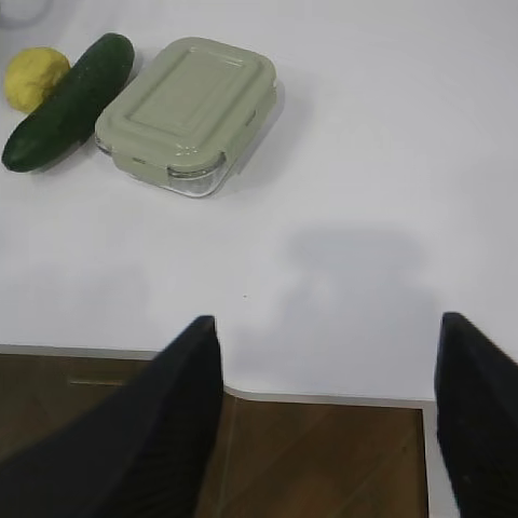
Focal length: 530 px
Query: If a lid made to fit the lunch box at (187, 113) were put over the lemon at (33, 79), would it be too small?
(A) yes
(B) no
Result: (B)
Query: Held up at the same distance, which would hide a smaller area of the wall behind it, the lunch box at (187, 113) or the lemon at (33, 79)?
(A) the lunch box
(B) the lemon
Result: (B)
